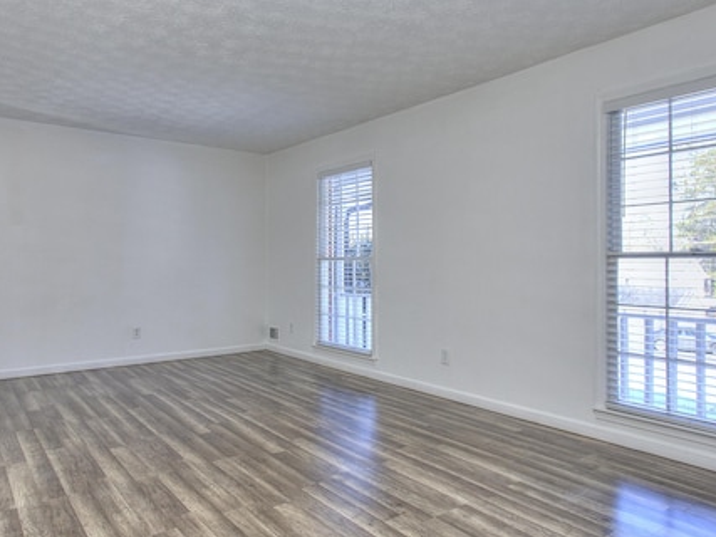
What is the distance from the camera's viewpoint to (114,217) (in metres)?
5.84

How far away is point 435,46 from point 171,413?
3.35 m

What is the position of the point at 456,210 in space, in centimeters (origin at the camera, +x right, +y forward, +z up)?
(85, 455, 50)

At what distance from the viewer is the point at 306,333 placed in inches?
253

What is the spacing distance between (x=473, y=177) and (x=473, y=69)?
2.77 ft

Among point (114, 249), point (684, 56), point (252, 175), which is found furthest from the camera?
point (252, 175)

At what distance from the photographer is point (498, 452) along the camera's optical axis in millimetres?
3301

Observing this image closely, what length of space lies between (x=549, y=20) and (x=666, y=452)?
8.91 feet

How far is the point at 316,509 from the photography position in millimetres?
2509

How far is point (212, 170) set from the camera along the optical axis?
6600 millimetres

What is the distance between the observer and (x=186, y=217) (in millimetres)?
6394

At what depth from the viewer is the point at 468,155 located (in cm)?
444

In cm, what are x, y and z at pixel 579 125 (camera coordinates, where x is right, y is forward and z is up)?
(153, 368, 99)

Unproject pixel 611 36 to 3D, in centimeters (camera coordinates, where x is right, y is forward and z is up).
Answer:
(162, 344, 149)

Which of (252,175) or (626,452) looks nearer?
(626,452)

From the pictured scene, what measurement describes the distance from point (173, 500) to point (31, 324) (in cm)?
373

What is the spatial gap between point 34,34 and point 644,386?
4.48 m

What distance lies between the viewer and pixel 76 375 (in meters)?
5.36

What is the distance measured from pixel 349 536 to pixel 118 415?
253 centimetres

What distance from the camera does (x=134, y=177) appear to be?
236 inches

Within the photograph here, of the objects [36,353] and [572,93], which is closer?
[572,93]

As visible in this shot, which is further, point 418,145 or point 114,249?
point 114,249

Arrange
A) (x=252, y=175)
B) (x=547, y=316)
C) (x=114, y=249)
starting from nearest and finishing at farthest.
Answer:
1. (x=547, y=316)
2. (x=114, y=249)
3. (x=252, y=175)
